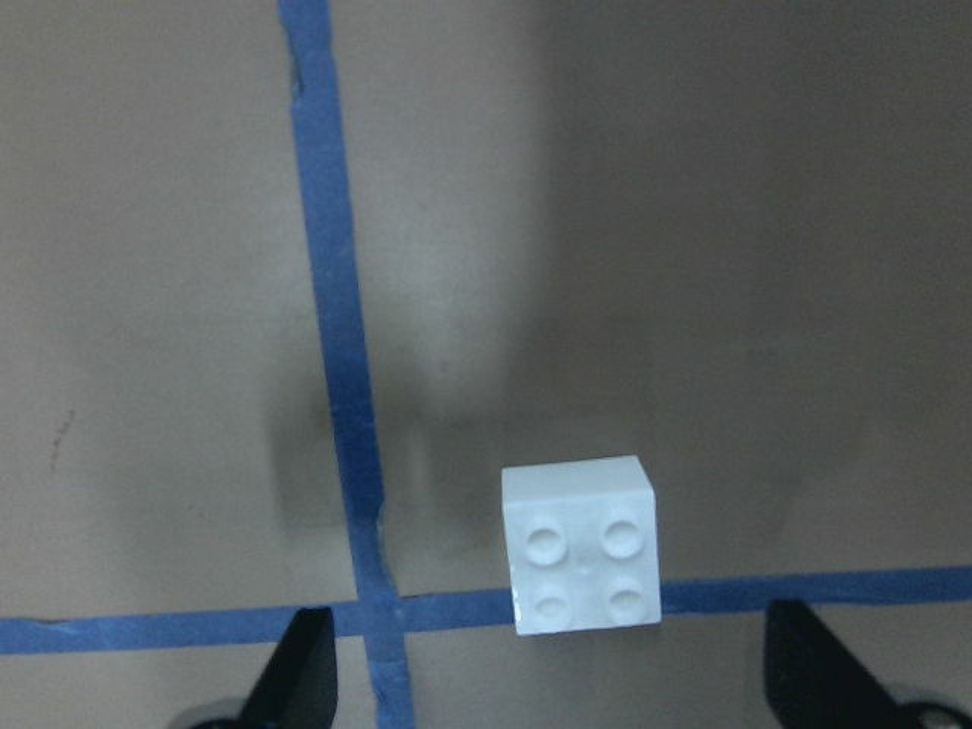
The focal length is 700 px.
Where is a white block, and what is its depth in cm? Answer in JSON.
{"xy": [579, 520], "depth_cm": 14.8}
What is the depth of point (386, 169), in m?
0.149
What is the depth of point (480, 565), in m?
0.173
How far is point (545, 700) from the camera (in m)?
0.183
